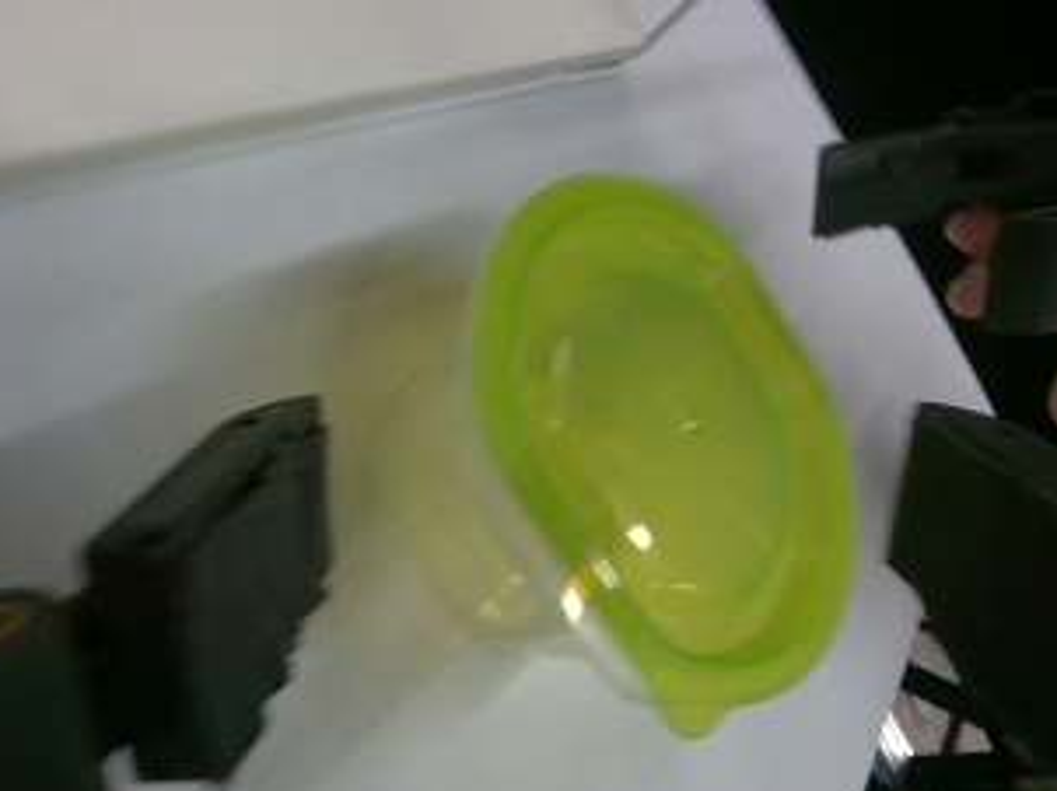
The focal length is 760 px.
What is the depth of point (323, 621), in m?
0.15
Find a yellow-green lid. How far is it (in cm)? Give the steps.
Pixel: (663, 442)
Edges: (532, 201), (799, 673)
Apparent span = √((799 - 532)² + (673 - 201)²) = 542 px
True span ≈ 9.9 cm
Distance = focal length · true span / apparent span = 760 · 9.9 / 542 = 13.9 cm
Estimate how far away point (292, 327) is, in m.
0.17
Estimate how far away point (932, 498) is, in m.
0.09
